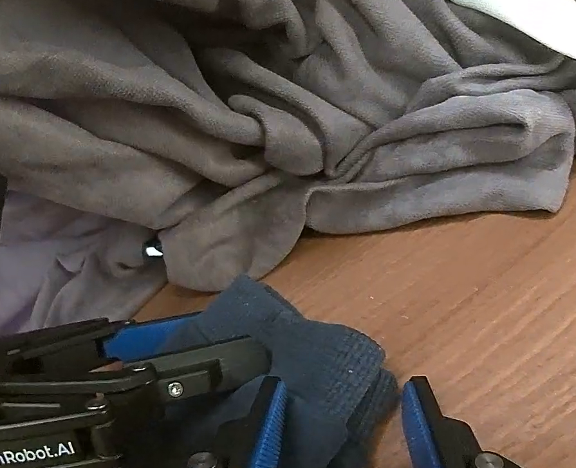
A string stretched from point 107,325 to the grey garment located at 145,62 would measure 11.3 cm.
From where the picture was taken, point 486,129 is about 13.2 cm away.
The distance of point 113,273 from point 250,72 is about 16.2 cm.
